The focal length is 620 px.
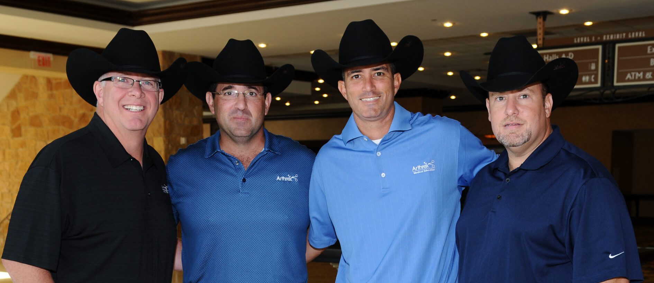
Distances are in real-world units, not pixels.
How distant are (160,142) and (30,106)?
2652mm

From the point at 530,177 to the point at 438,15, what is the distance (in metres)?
5.00

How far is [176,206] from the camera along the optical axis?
2621 mm

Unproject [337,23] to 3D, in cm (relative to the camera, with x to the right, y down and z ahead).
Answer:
(13, -136, 712)

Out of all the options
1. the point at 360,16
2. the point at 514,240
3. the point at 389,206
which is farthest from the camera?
the point at 360,16

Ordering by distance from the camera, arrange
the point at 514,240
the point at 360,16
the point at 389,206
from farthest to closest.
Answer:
the point at 360,16, the point at 389,206, the point at 514,240

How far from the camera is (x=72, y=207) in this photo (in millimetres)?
2000

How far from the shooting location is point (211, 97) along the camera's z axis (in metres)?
2.74

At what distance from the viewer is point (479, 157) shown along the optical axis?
8.08ft

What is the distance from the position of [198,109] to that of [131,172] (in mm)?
8080

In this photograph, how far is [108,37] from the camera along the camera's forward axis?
804 cm

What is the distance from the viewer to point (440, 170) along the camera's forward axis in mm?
2395

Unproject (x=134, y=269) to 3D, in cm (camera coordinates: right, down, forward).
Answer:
(-66, 44, 212)

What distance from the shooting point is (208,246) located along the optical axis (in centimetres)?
251

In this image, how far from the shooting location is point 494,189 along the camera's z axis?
7.02ft

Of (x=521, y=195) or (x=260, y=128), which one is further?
(x=260, y=128)

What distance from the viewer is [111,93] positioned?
223 centimetres

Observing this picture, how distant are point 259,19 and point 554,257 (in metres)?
5.49

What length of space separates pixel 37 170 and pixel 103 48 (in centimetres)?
762

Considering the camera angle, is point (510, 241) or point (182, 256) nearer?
point (510, 241)

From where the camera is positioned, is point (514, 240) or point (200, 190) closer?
point (514, 240)

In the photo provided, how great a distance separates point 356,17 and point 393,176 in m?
4.60

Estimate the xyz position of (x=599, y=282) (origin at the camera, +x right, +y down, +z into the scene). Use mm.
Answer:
(815, 422, 1851)
